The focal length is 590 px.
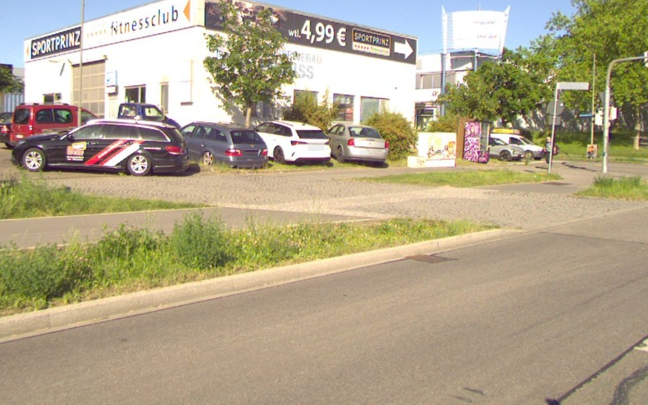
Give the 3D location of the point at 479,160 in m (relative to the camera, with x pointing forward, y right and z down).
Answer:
(26.32, 6.51, -1.75)

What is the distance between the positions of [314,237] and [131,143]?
834cm

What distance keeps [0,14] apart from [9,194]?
1439 inches

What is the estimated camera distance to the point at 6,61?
4258 centimetres

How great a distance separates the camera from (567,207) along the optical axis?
14409 millimetres

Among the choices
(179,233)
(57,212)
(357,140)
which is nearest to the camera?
(179,233)

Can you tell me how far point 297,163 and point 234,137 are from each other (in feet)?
10.3

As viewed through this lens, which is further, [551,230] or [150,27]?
[150,27]

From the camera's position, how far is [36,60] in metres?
32.9

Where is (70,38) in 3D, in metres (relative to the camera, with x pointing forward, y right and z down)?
(29.21, -13.26, -8.25)

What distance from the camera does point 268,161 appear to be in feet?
61.7

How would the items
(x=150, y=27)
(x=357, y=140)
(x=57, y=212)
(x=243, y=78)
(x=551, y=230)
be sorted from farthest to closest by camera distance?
1. (x=150, y=27)
2. (x=357, y=140)
3. (x=243, y=78)
4. (x=551, y=230)
5. (x=57, y=212)

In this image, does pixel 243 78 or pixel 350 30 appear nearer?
pixel 243 78

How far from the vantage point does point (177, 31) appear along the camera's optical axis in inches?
906

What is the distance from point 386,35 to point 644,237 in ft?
72.4

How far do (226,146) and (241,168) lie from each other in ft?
2.58

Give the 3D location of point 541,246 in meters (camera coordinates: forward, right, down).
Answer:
(9.31, 3.13, 0.60)

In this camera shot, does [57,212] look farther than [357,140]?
No

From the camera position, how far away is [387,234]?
32.0ft

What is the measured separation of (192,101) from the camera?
22.6m

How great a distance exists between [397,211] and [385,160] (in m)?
12.0

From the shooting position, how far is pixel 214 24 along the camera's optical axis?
74.0 ft

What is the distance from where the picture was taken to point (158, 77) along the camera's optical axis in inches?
950
